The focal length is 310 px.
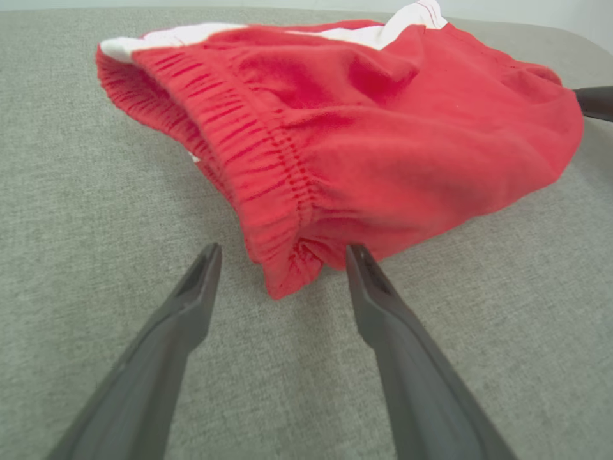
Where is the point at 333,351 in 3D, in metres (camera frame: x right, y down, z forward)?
(0.009, 0.042, 0.110)

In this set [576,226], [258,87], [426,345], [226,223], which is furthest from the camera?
[576,226]

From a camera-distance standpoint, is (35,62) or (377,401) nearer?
(377,401)

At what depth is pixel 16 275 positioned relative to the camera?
9.3cm

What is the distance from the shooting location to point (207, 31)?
3.93 inches

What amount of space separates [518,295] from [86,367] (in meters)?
0.168

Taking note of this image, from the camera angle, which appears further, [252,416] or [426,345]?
[252,416]

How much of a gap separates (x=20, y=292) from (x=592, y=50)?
59.0cm

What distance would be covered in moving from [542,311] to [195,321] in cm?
14.6

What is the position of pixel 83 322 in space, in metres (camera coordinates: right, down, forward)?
(-0.071, 0.030, 0.093)

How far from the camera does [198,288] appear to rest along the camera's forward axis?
8.0 cm

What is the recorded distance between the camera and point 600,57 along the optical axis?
37.7 centimetres

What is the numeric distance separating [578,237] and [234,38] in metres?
0.194

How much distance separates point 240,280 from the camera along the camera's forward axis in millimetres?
112

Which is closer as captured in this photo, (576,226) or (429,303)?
(429,303)

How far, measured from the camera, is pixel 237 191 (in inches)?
3.19

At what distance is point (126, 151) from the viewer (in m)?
0.128

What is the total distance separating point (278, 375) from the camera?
102 mm

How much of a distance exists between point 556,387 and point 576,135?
0.150 meters

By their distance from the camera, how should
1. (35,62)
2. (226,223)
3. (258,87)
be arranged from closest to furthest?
1. (258,87)
2. (226,223)
3. (35,62)

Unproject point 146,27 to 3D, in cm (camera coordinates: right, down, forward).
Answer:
(-10.5, -13.4, 19.0)

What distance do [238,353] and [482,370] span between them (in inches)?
3.59

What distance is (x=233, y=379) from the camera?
0.321ft
